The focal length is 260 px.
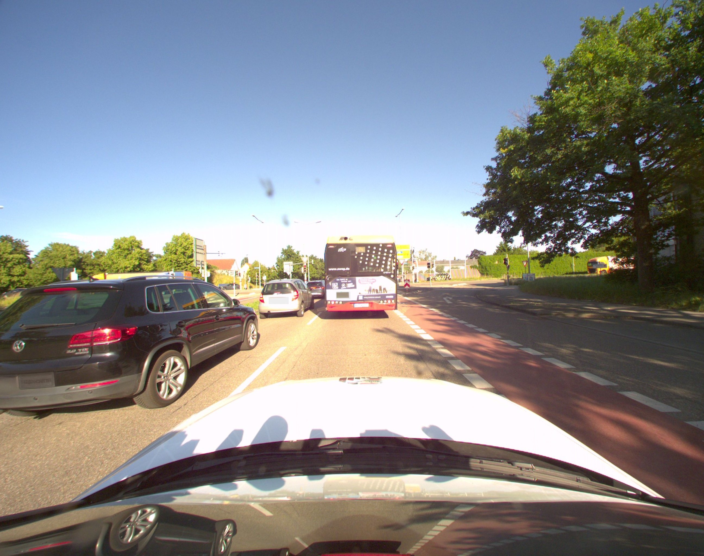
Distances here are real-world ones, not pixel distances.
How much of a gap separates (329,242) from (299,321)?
9.91 feet

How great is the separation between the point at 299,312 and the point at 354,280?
302cm

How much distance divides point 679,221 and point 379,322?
18.0 m

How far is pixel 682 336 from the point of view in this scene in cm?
616

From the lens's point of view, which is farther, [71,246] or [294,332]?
[71,246]

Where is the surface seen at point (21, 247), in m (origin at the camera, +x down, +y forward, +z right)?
(-6.44, 59.97, -76.34)

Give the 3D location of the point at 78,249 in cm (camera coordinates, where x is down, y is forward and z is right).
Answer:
(-663, 6636, -7016)

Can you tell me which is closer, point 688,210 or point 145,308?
point 145,308

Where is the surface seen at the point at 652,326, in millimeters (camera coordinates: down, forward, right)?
(1342, 7179, 8053)

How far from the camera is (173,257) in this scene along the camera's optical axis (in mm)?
53283

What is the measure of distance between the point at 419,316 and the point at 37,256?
3740 inches

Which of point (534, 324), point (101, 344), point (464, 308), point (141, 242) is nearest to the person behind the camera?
point (101, 344)

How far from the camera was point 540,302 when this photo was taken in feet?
40.0

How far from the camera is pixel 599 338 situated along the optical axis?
20.7ft

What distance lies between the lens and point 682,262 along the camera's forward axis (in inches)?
462

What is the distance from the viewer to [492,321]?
8.71 meters

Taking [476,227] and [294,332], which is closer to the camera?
[294,332]

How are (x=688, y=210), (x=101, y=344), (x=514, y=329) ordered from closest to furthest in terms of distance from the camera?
1. (x=101, y=344)
2. (x=514, y=329)
3. (x=688, y=210)

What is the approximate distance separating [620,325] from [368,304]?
7386 millimetres

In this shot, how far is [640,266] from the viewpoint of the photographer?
1140 centimetres

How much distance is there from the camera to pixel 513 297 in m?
15.3

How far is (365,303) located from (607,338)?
21.3 feet

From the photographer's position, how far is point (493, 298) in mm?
15721
